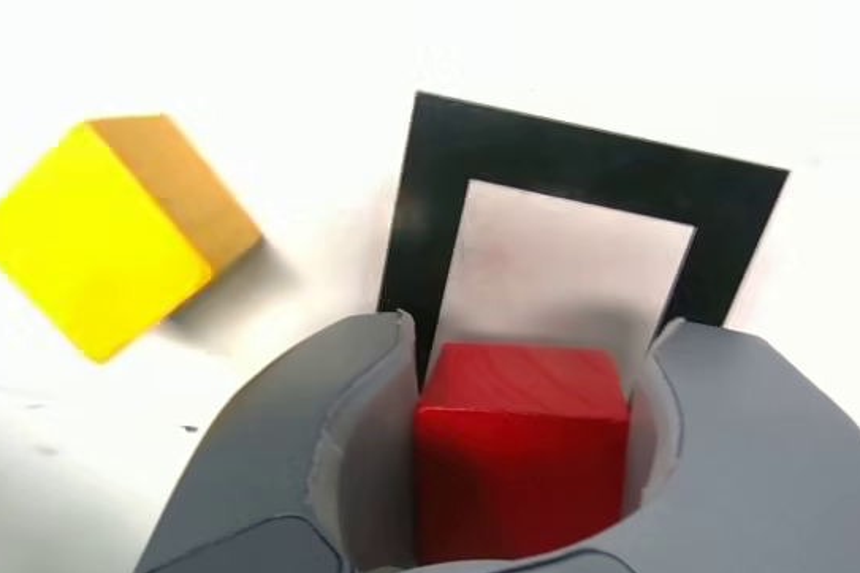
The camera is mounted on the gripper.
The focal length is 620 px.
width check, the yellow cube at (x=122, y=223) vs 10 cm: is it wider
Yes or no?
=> No
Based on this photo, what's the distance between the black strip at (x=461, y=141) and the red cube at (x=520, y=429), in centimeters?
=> 8.3
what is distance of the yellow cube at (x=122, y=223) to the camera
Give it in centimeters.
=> 13.0
